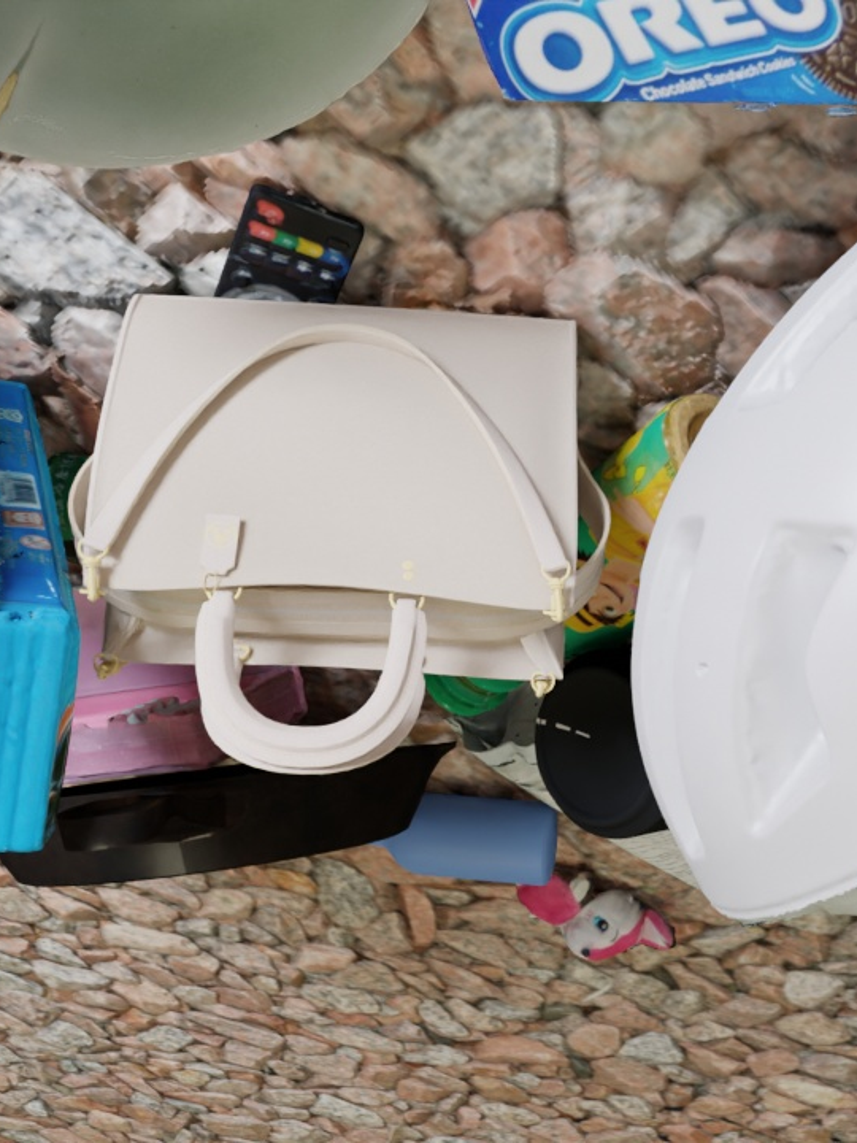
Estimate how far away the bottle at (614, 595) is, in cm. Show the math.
Opposite edges: (716, 397), (454, 717)
Real span ≈ 18.4 cm
Span in pixels = √((716 - 454)² + (717 - 397)²) = 414 px
Focal length ≈ 1460 px
Distance from the camera = focal length × real span / span in pixels = 1460 × 18.4 / 414 = 64.9 cm
